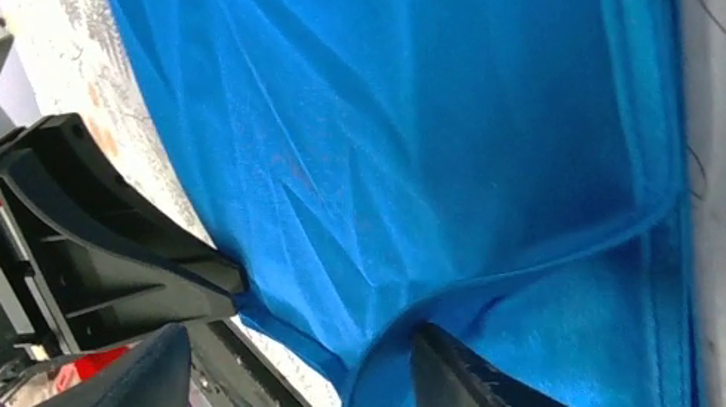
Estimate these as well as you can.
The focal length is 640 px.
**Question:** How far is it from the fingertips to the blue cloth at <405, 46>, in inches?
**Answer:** 2.8

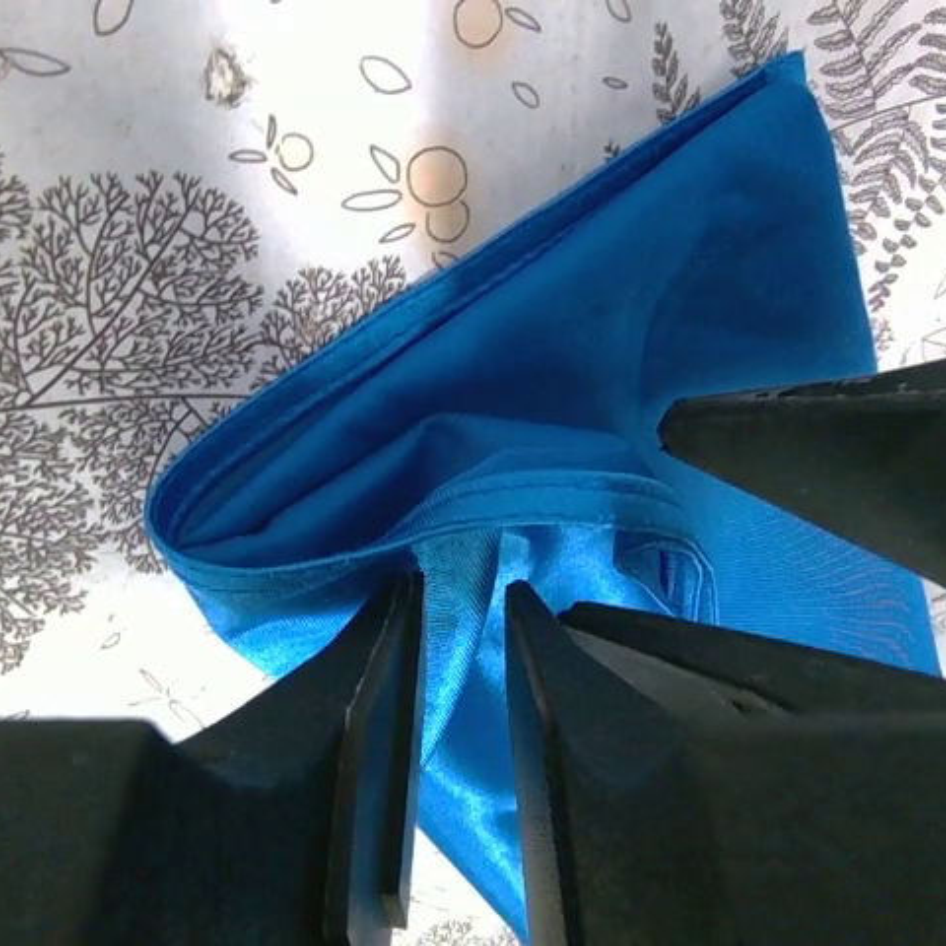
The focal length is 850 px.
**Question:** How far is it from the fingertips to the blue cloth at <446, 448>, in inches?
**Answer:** 1.0

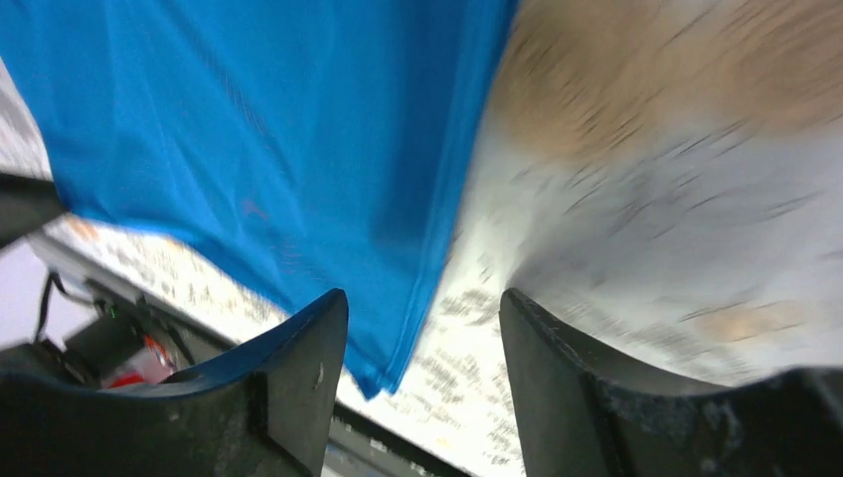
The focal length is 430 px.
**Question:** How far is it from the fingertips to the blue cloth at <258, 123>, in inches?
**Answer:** 3.7

